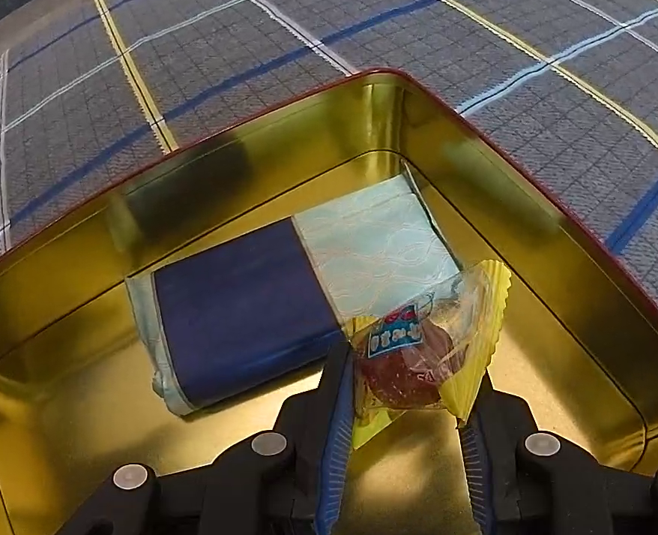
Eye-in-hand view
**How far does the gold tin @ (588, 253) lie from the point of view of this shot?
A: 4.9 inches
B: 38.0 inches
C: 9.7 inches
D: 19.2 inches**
A

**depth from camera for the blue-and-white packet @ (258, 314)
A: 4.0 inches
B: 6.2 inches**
B

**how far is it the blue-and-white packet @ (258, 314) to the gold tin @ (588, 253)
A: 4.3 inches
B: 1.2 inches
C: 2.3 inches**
A

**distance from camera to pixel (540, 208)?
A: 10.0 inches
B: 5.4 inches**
B

